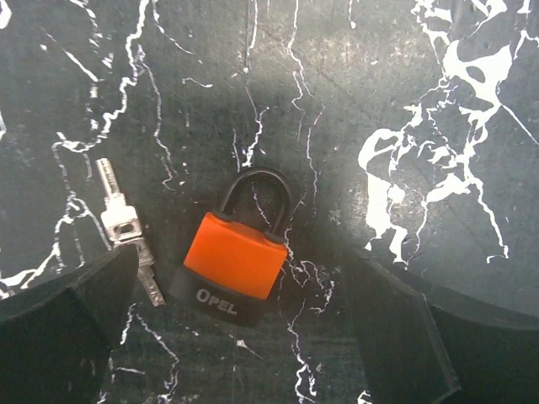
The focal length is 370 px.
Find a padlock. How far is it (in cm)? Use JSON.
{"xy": [226, 273], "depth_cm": 16.3}
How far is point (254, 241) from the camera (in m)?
0.161
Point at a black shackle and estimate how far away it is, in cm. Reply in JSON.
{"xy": [252, 174], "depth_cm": 16.8}
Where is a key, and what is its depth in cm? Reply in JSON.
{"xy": [120, 219], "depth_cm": 17.9}
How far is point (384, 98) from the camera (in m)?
0.158
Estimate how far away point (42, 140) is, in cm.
17.3
